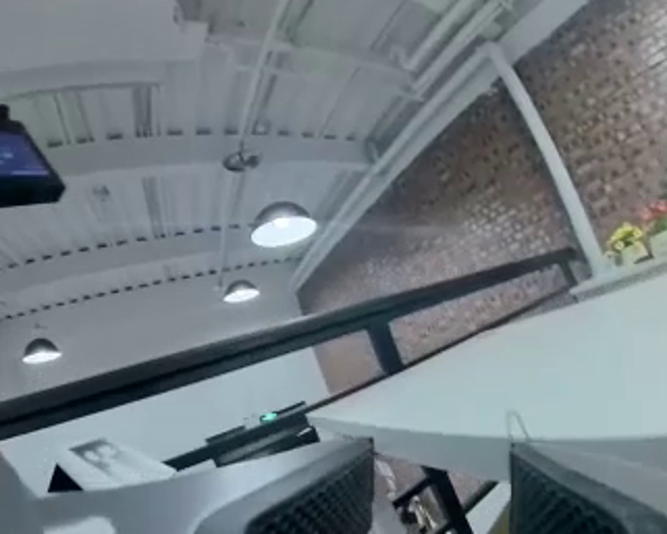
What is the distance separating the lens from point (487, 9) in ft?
4.262

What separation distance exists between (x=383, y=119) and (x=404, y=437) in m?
2.852

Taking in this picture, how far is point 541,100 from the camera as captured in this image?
1401mm

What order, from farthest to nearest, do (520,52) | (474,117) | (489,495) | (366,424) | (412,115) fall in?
(412,115), (474,117), (520,52), (489,495), (366,424)

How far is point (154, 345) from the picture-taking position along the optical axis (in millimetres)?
4341

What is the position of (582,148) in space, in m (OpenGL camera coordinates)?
(1.204, 0.653, -1.241)

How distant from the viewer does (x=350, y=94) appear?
2.330 meters

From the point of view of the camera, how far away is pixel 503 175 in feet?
5.648

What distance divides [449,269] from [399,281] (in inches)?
27.94

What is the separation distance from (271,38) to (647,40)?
1.739 meters

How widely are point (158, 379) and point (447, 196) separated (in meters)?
2.102

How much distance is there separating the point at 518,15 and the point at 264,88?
1.637 metres

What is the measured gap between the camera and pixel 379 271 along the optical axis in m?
3.268

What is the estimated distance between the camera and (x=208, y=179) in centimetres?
303.0

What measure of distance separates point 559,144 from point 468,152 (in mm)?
664

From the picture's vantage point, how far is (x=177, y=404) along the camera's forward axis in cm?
416.6

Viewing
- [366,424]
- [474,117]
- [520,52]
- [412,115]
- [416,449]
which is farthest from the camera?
[412,115]

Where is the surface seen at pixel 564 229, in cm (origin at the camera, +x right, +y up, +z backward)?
(122.3, 23.5, -141.8)

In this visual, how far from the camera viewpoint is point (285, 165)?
266.9 cm

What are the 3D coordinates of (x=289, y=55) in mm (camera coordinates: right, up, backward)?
(-310, 1190, -1731)

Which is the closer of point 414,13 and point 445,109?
point 414,13

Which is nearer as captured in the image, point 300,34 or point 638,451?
point 638,451
